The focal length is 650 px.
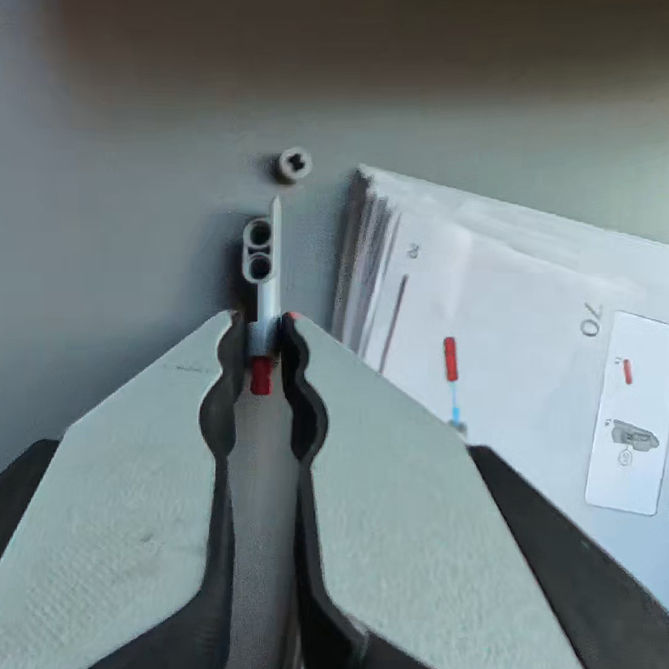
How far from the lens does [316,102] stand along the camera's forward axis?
0.539 ft

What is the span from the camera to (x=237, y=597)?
149mm

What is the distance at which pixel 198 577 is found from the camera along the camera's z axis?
7.1cm

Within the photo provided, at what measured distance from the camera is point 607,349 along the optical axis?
0.619ft

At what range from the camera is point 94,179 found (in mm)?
143

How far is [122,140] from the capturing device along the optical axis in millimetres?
146

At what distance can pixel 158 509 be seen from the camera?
0.081 m

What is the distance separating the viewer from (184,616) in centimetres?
6.7
